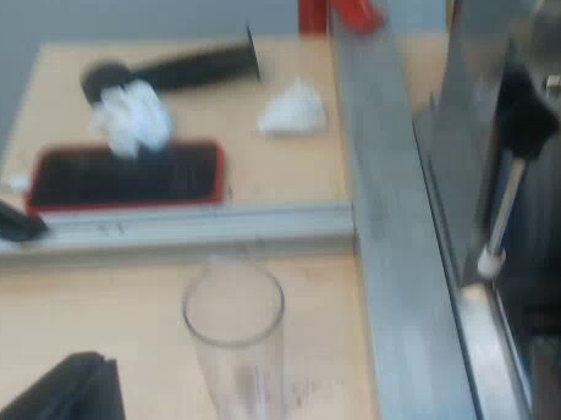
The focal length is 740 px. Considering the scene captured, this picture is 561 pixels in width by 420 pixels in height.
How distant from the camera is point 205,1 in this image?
111.6 cm

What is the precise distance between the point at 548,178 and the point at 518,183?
1.6 cm

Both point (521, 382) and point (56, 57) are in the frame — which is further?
point (56, 57)

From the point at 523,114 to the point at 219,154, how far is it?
0.29 metres

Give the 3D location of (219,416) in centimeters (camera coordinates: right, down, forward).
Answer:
(-3.5, 11.9, 42.6)

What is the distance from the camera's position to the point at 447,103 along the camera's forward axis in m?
0.47

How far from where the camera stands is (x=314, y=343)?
1.581ft

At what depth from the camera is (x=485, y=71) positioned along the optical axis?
0.38m

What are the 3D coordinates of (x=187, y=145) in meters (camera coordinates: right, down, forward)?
(-0.074, -0.051, 0.596)

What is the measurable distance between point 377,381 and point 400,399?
1.7 cm

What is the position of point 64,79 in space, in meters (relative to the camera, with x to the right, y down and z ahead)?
(-0.196, -0.118, 0.685)

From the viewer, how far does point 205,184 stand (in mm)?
566

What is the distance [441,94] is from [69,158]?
0.29 metres

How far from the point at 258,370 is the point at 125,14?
2.877 ft

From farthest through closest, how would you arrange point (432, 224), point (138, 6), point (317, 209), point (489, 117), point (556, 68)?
1. point (138, 6)
2. point (317, 209)
3. point (432, 224)
4. point (489, 117)
5. point (556, 68)

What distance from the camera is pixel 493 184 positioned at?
391 millimetres

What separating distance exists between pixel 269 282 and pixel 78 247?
194 millimetres

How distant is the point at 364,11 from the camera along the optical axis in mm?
627

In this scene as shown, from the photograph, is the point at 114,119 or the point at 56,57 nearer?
the point at 114,119

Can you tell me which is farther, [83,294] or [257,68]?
[257,68]

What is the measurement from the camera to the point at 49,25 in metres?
1.16

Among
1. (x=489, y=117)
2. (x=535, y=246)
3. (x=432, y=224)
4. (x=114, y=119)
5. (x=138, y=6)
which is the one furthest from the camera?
(x=138, y=6)

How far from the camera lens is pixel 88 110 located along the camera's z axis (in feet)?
2.15
